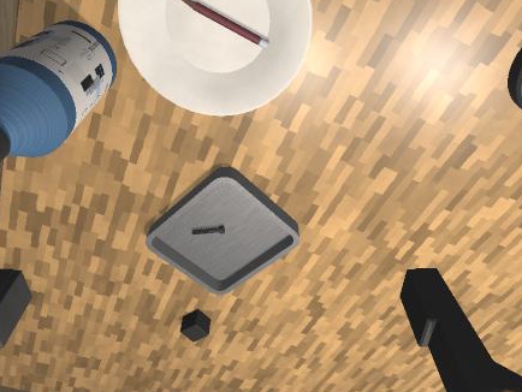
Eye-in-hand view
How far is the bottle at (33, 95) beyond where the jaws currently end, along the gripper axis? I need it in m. 0.187 meters more.
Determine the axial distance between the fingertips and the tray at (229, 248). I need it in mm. About 315 millimeters, forward only.
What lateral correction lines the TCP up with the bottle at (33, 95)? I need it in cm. Something like 13.4 centimeters to the left.
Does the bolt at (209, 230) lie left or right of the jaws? left
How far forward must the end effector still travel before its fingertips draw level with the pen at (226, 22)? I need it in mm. 300 millimeters in the pointing direction.
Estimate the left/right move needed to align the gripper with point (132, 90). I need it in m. Roughly 0.107 meters to the left for point (132, 90).
